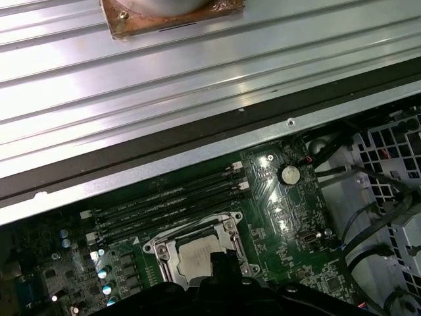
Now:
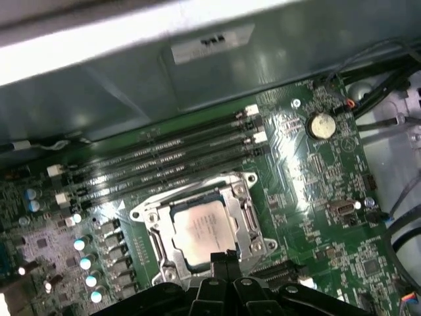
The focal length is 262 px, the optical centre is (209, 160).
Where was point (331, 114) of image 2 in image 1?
[296, 165]
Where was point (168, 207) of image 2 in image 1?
[173, 241]
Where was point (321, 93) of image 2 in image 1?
[288, 150]
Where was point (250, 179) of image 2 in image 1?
[237, 217]
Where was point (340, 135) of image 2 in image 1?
[304, 181]
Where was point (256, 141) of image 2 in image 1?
[241, 188]
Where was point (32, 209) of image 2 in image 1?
[64, 246]
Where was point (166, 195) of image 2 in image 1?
[171, 231]
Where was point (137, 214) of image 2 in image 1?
[148, 247]
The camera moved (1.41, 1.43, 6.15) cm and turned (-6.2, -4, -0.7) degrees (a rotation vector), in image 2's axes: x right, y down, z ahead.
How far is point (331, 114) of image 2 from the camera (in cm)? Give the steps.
Same point in image 1: (296, 165)
Lens distortion: small
Without the rotation = (296, 165) rotated by (6.2, 4, 0.7) degrees = (317, 138)
Shift in y = 138 - 114 = 24 px
Pixels from centre = 138 - 160 = -22 px
Depth = (focal length · move down - pixels from centre · move ahead) / shift = (262 · 1.43 - (-22) · 6.15) / 24 = (374.66 - (-135.3)) / 24 = 509.96 / 24 = 21.2 cm
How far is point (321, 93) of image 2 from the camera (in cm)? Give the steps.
Same point in image 1: (288, 150)
Lens distortion: small
Without the rotation = (288, 150) rotated by (6.2, 4, 0.7) degrees = (310, 122)
Shift in y = 122 - 93 = 29 px
Pixels from centre = 122 - 160 = -38 px
Depth = (focal length · move down - pixels from centre · move ahead) / shift = (262 · 1.43 - (-38) · 6.15) / 29 = (374.66 - (-233.7)) / 29 = 608.36 / 29 = 21.0 cm
